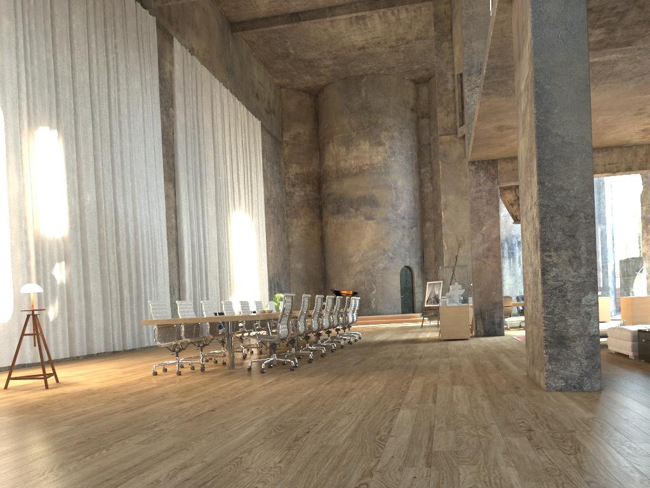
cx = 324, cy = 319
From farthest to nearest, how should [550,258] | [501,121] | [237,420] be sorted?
1. [501,121]
2. [550,258]
3. [237,420]

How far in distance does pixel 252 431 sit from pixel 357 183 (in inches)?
933

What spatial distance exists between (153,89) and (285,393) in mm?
12053

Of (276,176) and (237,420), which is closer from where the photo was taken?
(237,420)

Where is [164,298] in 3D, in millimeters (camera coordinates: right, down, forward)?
(-4230, -540, 14666)

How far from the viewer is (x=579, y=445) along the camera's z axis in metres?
3.00

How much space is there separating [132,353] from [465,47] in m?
9.94

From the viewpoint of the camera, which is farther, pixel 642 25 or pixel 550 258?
pixel 642 25

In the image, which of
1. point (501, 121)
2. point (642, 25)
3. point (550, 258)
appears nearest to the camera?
point (550, 258)

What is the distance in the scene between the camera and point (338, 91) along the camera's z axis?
2651 cm

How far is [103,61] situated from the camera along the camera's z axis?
40.6 ft

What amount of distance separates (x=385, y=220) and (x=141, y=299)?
15.3 m

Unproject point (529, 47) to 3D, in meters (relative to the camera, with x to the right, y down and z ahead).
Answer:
(1.77, -2.36, 4.85)

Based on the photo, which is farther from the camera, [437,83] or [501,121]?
[437,83]

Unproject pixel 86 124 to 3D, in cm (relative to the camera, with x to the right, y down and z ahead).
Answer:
(-500, -407, 1168)

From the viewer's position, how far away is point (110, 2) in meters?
12.7

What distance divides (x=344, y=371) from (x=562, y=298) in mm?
2979

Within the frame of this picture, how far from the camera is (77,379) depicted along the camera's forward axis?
7.62 metres

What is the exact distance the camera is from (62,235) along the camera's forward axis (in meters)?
10.7

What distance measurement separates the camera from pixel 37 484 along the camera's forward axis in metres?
2.77

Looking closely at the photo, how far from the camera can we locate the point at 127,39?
13.4 meters

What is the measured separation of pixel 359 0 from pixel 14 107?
14160 mm

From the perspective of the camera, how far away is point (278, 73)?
2541 cm
